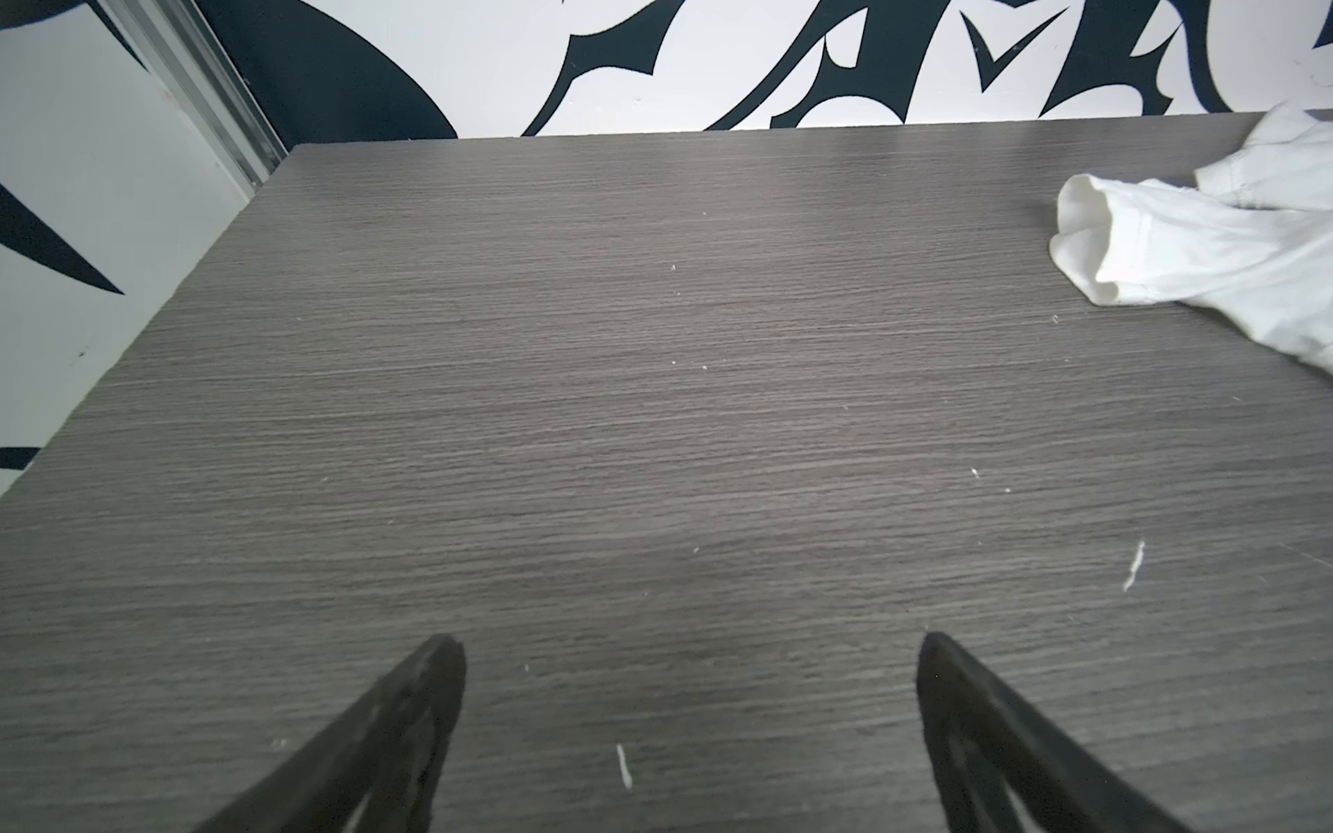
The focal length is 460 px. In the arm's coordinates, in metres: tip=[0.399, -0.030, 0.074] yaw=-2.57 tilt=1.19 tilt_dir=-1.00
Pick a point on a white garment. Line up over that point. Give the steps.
White garment: pixel (1154, 245)
Where the gripper would land: (678, 722)
Error right in the image ≈ 0.250 m
Error up in the image ≈ 0.190 m
Image right, in the arm's axes = (cos(yaw), sin(yaw)) = (cos(-2.57), sin(-2.57)) = (-0.841, -0.541)
Image up, in the arm's axes = (-sin(yaw), cos(yaw)) = (0.541, -0.841)
Move = error right · image right + error up · image up = 0.250 · (-0.841, -0.541) + 0.190 · (0.541, -0.841) = (-0.107, -0.295) m
Target = tip + move = (0.399, -0.030) + (-0.107, -0.295) = (0.292, -0.325) m
Distance to move = √((-0.107)² + (-0.295)²) = 0.314 m
Lined up before moving (within 0.02 m)? 0.314 ≥ 0.02, so no
